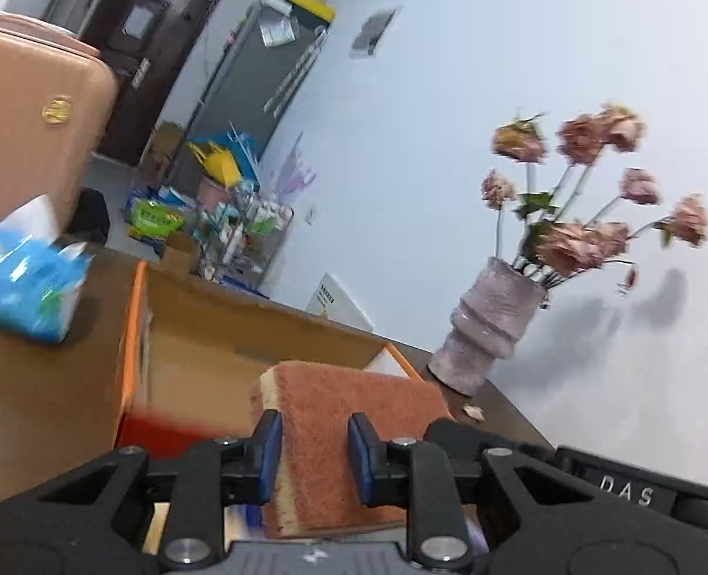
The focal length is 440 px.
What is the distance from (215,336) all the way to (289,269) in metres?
1.590

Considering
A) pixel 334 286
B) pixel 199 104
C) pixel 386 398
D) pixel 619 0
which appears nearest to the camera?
pixel 386 398

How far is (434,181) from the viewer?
138.9cm

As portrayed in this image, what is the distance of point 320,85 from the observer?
2538 mm

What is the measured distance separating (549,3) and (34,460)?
1.637 m

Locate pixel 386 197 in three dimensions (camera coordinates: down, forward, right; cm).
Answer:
(-32.8, 158.6, 12.1)

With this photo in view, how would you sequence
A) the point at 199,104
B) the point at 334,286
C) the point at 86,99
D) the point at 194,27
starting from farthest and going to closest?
the point at 194,27 → the point at 199,104 → the point at 334,286 → the point at 86,99

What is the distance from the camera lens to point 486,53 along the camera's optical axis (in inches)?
52.76

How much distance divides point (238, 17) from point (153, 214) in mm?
2737

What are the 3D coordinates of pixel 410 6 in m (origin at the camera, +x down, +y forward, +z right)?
(-1.449, 1.916, 0.319)

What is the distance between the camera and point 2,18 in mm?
303

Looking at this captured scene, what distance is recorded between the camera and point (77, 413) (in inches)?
10.78

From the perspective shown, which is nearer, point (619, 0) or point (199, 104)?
point (619, 0)

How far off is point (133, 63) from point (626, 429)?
482.8cm

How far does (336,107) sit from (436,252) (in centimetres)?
132.8

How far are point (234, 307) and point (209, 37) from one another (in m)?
4.521

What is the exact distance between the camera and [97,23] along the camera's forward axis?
3314 mm

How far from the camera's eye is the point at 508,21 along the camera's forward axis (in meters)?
1.280

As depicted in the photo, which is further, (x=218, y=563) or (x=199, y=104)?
(x=199, y=104)

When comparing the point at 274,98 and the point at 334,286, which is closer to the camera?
the point at 334,286

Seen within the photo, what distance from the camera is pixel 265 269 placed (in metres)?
2.254

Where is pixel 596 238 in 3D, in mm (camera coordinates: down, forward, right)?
(-83, 623, 388)

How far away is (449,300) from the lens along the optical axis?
3.882 feet
